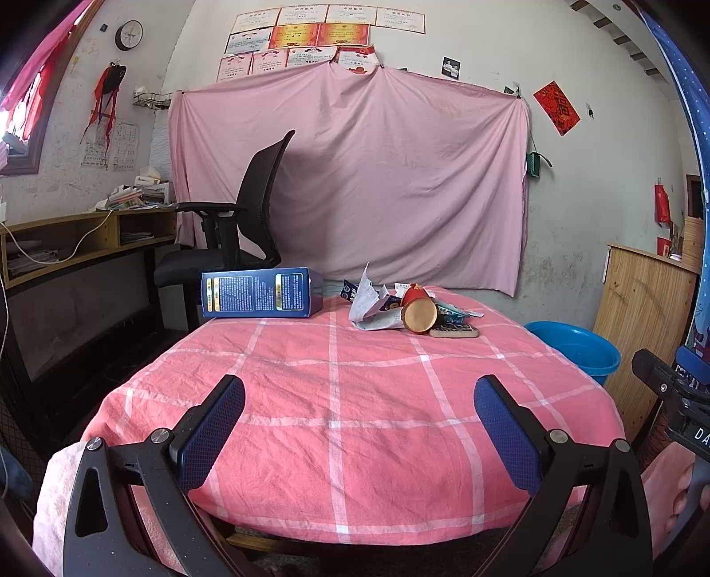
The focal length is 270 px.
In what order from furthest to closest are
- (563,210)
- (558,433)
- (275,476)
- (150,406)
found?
1. (563,210)
2. (150,406)
3. (275,476)
4. (558,433)

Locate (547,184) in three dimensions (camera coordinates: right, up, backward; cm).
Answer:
(108.2, 64.7, -115.8)

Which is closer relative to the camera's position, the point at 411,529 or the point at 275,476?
the point at 411,529

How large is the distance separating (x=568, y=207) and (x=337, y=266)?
1418 mm

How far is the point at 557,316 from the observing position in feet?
4.58

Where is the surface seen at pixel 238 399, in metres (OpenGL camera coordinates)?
(-0.049, -0.042, -0.101)

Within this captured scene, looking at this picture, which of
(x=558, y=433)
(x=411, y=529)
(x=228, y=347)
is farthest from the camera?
(x=228, y=347)

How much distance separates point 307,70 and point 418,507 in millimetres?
1507

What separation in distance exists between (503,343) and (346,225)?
982 millimetres

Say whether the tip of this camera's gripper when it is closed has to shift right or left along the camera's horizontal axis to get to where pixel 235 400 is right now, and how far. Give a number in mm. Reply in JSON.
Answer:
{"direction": "left", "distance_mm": 49}

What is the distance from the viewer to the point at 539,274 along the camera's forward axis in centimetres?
131.6

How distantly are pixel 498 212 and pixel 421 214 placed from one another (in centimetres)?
41.8

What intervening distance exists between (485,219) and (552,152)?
687 millimetres

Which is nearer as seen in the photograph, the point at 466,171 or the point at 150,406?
the point at 150,406

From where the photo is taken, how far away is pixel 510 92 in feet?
3.27

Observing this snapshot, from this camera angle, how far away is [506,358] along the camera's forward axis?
28.8cm

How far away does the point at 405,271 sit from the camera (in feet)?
4.12

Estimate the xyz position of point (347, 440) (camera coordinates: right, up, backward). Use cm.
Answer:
(-0.6, -10.6, -18.5)

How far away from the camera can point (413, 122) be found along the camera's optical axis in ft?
3.48

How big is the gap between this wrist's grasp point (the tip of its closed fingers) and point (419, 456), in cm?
9.8

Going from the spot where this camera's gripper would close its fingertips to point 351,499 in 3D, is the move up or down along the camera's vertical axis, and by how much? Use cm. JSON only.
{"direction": "down", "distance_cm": 9.8}

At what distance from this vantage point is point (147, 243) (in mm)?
859

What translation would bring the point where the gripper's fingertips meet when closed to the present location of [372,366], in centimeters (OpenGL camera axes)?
(1.8, -3.7, -15.6)

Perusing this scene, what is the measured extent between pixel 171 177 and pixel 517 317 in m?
2.03

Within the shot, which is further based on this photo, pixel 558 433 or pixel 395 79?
pixel 395 79

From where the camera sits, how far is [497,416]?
0.09m

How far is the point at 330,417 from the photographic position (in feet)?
0.68
